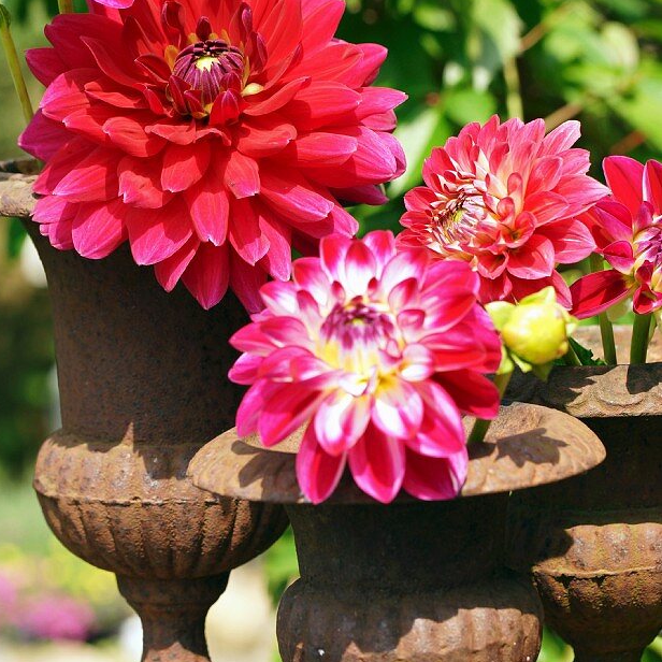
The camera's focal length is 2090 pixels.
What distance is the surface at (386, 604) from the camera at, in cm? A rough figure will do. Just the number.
74
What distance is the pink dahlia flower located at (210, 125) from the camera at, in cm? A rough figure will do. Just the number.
77
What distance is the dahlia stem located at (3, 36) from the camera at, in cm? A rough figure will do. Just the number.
86
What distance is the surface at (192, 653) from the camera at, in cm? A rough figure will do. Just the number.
92
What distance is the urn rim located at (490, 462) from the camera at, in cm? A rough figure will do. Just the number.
72
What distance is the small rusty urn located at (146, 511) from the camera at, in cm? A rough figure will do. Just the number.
87
